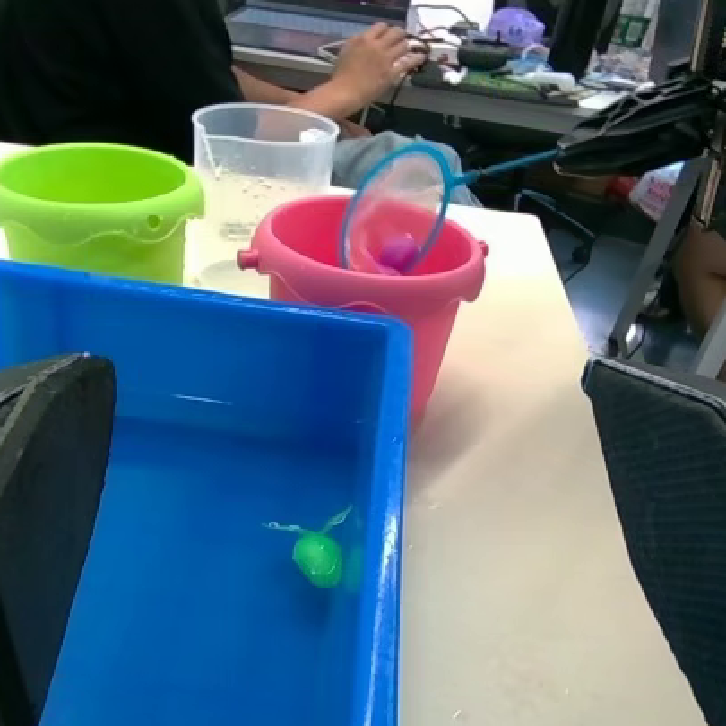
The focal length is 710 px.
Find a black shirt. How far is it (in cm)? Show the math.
Pixel: (156, 56)
Edges: (0, 73), (232, 73)
Apparent span = 232 - 0 = 232 px
True span ≈ 30.1 cm
Depth = focal length · true span / apparent span = 710 · 30.1 / 232 = 92.1 cm
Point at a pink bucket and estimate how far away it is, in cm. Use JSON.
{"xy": [300, 223], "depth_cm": 36.6}
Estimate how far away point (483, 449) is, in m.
0.367
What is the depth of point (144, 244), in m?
0.350
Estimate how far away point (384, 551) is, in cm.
19.4
